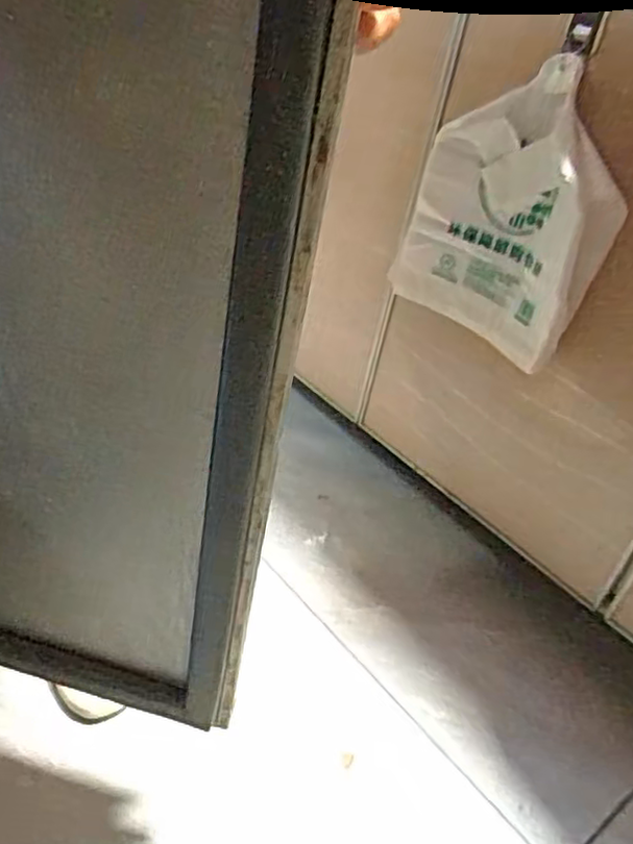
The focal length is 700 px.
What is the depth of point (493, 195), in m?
0.708
